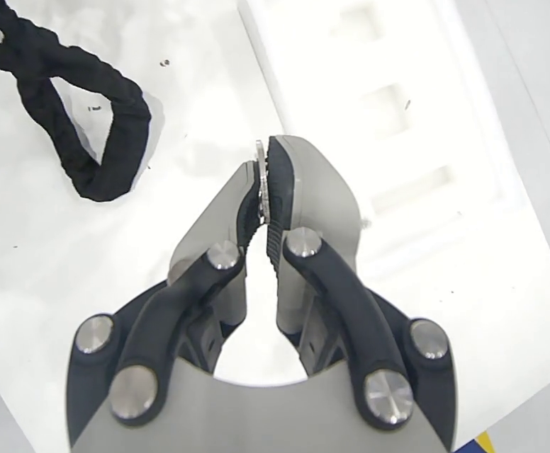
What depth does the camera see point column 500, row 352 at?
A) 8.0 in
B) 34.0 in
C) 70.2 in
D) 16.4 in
D
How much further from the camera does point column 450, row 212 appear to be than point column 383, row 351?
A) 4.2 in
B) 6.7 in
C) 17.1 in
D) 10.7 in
D
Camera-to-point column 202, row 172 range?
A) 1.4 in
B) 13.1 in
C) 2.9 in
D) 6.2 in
B
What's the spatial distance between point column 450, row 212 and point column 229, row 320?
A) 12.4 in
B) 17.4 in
A
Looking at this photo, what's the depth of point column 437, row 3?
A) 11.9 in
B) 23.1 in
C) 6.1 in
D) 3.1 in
A
